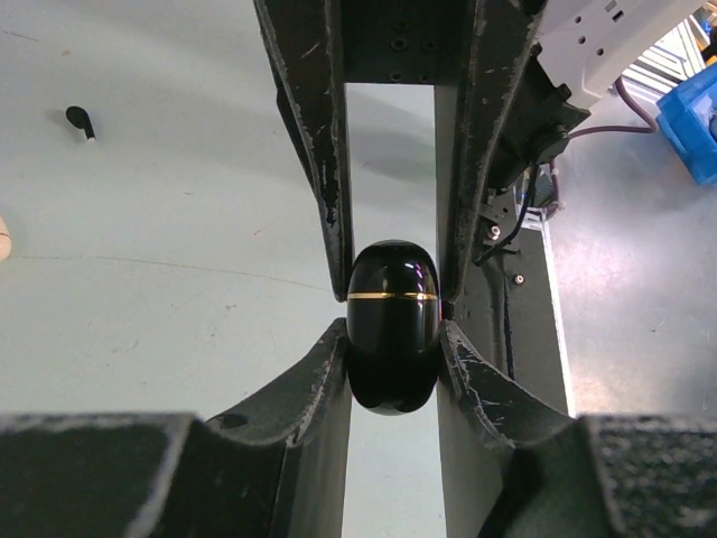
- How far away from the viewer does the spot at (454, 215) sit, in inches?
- About 4.8 inches
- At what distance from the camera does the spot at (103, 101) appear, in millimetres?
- About 428 millimetres
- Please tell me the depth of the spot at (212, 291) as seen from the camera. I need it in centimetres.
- About 38.6 centimetres
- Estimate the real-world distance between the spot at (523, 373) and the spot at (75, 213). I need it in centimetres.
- About 39.5 centimetres
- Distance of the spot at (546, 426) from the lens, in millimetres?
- About 70 millimetres
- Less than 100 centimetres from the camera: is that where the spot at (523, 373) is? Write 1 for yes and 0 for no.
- 1
